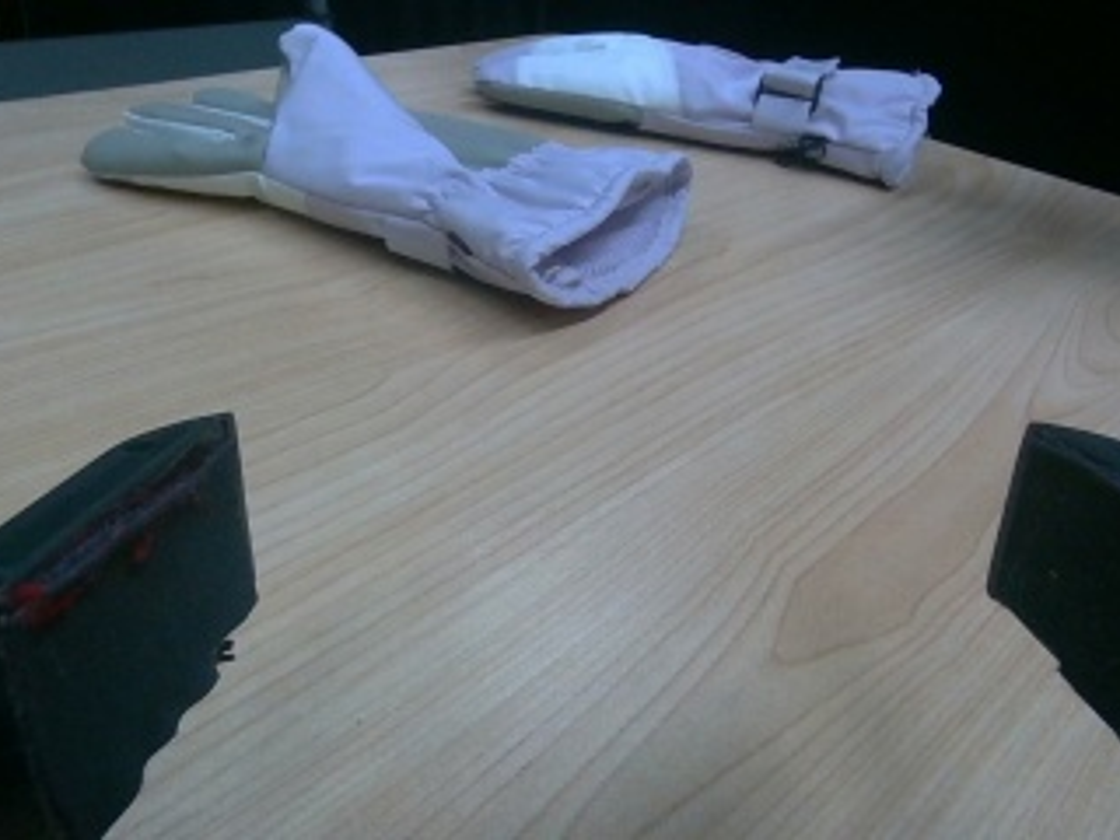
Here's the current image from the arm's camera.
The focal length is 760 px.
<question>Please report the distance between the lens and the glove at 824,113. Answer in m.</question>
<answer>0.370 m, roughly.</answer>
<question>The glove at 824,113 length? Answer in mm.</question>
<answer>236 mm end to end.</answer>
